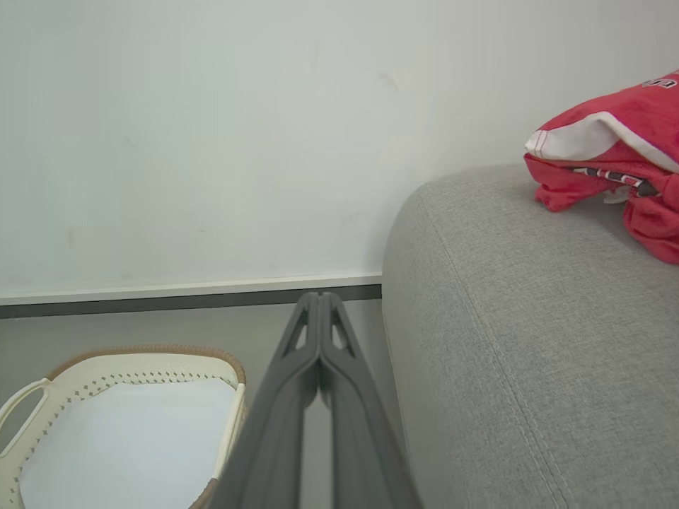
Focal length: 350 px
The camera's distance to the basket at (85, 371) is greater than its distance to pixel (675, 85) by 0.230 m.
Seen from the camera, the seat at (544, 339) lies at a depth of 0.230 m.
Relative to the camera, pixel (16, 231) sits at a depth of 0.653 m.
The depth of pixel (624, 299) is 0.233 m.
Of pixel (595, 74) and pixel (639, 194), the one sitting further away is pixel (595, 74).
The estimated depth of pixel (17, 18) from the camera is 0.469 m.
